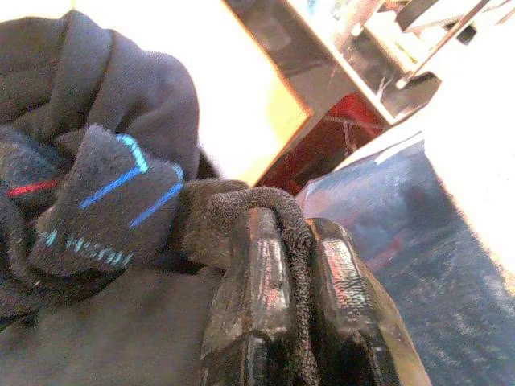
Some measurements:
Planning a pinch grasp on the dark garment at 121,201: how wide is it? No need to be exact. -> 4 cm
